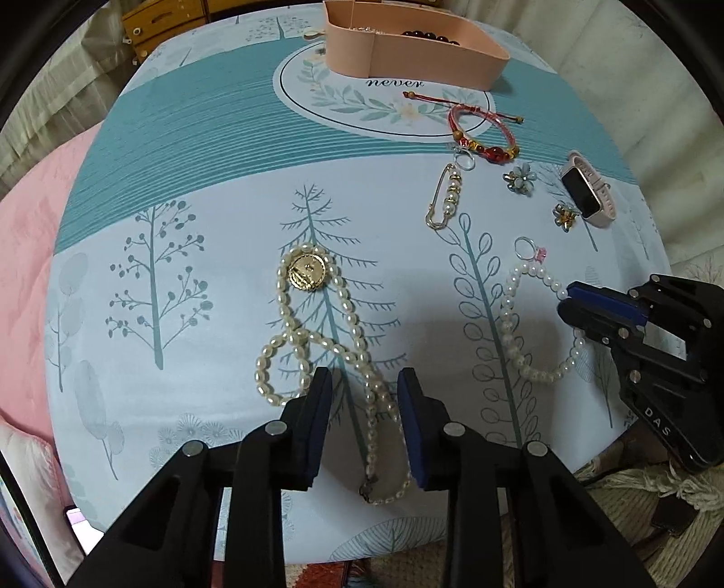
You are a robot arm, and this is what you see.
dist the surface at (370,510) to the surface at (464,405): 0.074 m.
the surface at (464,405) distance from viewpoint: 0.131 m.
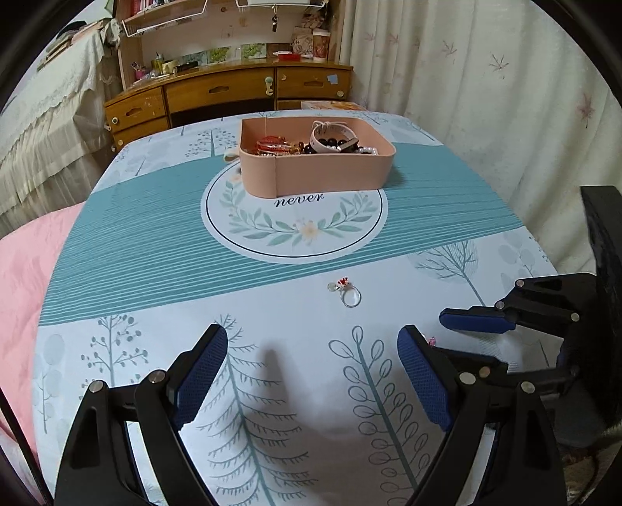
dist the surface at (107,229) to the surface at (434,273): 0.359 m.
the surface at (401,202) distance from viewpoint: 0.254 m.
